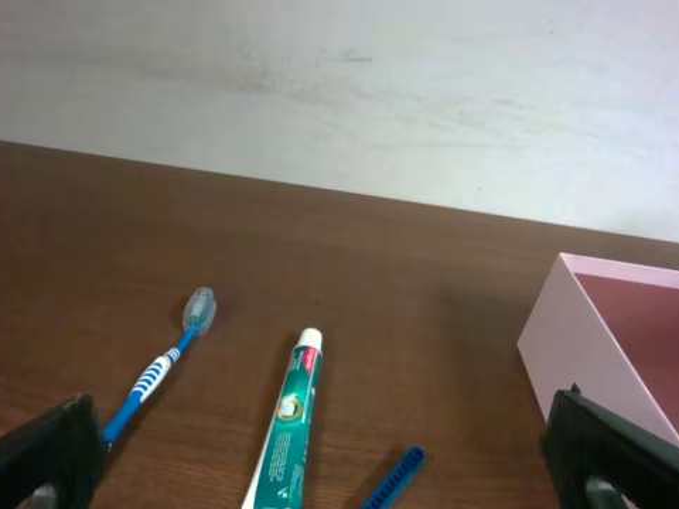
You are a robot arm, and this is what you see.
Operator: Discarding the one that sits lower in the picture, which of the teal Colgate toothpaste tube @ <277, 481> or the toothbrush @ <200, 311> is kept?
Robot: The toothbrush
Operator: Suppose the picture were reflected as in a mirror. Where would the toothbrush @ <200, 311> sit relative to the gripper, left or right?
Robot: Right
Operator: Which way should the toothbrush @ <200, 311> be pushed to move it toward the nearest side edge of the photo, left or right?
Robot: Left
